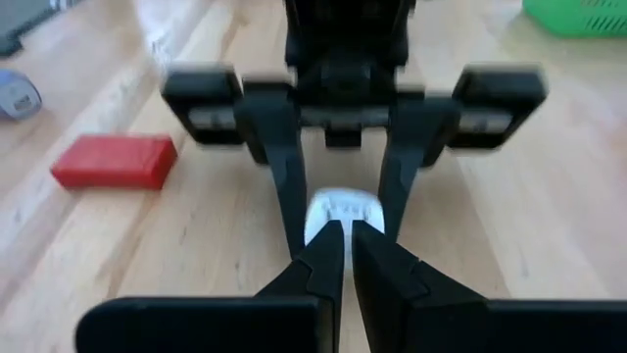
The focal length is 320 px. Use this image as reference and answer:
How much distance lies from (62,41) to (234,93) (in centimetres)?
31.7

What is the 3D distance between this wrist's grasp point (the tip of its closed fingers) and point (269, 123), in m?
0.066

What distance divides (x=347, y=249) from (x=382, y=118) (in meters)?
0.085

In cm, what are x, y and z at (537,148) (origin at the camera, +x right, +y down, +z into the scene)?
(15.5, -2.1, 22.2)

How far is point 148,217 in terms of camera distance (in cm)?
18.3

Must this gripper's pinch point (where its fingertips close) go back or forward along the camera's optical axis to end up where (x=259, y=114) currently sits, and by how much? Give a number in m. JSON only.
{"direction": "forward", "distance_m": 0.038}

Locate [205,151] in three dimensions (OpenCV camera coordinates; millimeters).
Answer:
(-77, -18, 221)

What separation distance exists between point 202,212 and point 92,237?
0.059 m

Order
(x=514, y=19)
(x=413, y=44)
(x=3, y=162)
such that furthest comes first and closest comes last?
(x=514, y=19) > (x=413, y=44) > (x=3, y=162)

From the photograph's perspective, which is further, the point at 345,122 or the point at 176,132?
the point at 176,132

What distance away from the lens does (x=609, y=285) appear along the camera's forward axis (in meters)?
0.154

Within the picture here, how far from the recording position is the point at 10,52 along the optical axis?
12.42 inches

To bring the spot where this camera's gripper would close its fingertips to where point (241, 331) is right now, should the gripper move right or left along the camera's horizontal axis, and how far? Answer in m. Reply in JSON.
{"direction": "left", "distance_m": 0.019}

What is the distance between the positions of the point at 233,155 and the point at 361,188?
8.9 cm

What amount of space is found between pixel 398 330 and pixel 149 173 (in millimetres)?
170

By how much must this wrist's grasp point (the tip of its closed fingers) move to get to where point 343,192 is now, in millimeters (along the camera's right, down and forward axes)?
(0, -13, 20)

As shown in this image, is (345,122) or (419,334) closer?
(419,334)

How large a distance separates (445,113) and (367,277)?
92mm

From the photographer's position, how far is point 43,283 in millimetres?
155

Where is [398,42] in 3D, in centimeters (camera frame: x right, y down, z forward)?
(4.0, -6.6, 15.6)

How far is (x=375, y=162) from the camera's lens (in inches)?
8.38

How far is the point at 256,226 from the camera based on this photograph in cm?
17.8

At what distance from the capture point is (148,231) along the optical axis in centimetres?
17.6

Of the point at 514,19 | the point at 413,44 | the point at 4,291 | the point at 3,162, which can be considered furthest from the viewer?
the point at 514,19

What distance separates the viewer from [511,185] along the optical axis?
19.8cm

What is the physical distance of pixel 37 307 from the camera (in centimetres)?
14.7

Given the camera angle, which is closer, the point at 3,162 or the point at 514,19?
the point at 3,162
